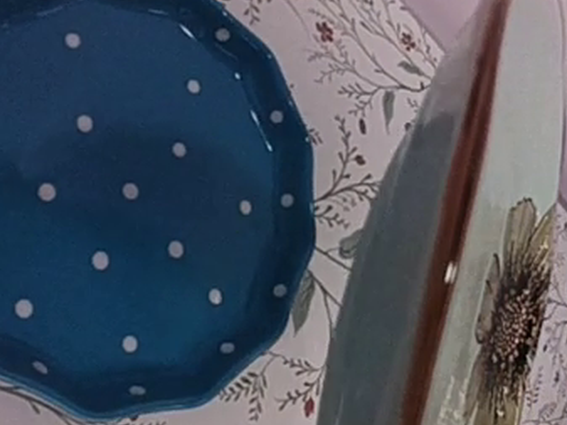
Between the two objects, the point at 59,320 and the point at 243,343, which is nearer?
the point at 59,320

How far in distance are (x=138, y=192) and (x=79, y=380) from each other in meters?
0.083

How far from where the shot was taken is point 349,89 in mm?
361

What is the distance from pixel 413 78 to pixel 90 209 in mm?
274

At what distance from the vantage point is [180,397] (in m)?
0.228

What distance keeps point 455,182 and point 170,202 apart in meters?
0.206

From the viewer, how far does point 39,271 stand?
21.0 centimetres

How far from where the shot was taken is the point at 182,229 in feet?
0.843

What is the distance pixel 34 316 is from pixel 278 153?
14.7 centimetres

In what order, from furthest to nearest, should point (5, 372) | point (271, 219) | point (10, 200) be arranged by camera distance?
point (271, 219), point (10, 200), point (5, 372)

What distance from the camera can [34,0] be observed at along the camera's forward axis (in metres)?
0.212

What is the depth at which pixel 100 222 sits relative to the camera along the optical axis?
0.755ft

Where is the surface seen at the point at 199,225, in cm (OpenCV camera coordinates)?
(-3.9, 0.6, 26.3)

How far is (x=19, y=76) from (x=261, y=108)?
0.123 m

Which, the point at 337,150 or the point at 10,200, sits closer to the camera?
the point at 10,200

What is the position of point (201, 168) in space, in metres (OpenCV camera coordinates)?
(-0.039, -0.021, 0.267)

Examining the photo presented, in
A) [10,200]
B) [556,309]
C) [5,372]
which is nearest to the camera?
[5,372]

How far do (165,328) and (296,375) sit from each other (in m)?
0.091

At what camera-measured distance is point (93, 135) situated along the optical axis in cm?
23.3

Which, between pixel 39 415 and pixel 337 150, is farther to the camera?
pixel 337 150

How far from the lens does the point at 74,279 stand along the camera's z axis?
220 millimetres

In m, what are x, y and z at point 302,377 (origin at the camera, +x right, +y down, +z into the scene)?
(0.009, 0.090, 0.305)

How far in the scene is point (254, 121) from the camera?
29.1 cm
